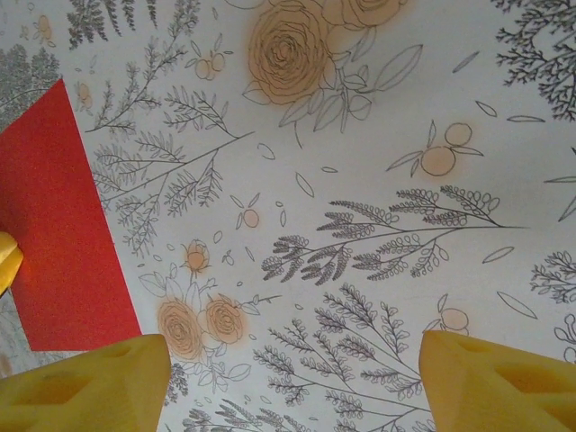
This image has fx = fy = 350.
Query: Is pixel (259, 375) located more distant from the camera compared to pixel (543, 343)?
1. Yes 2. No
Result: 1
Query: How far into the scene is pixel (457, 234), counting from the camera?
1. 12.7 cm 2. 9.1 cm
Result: 1
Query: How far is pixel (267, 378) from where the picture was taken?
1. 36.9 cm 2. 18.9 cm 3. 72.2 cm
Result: 2
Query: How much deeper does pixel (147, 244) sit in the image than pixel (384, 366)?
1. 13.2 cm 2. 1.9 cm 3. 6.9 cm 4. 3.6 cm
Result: 3
